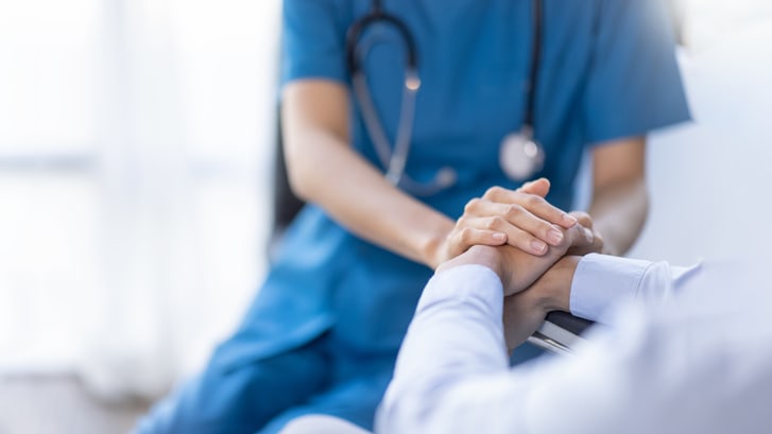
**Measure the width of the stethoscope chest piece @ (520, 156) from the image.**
The stethoscope chest piece @ (520, 156): about 4.7cm.

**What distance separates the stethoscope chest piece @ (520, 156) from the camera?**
Roughly 130.7cm.

